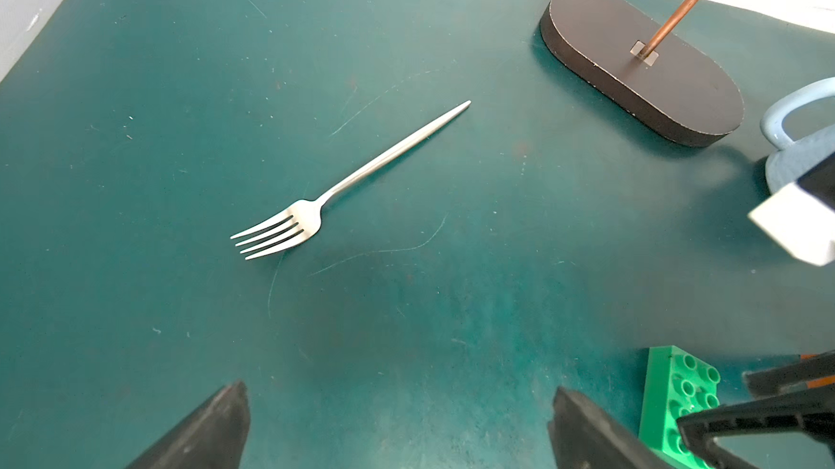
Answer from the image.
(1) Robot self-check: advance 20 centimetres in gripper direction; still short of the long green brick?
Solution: Nope
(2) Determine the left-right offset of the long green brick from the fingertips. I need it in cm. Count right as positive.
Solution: 18.0
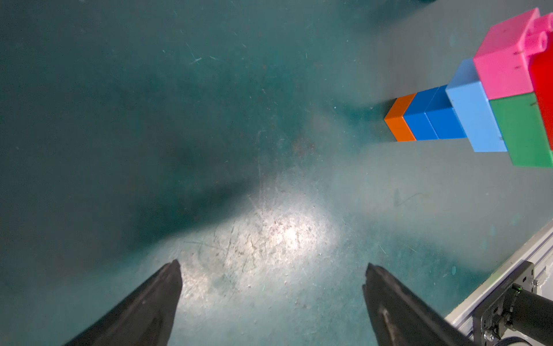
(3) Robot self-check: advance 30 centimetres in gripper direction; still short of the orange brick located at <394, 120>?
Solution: Nope
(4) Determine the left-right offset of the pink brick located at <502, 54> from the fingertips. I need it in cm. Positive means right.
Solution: 12.6
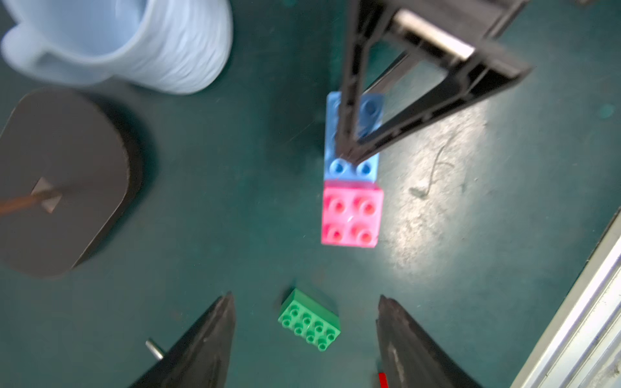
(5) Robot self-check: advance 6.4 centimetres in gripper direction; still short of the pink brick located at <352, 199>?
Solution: Nope
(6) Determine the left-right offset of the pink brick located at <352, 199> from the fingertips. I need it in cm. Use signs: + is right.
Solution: 2.5
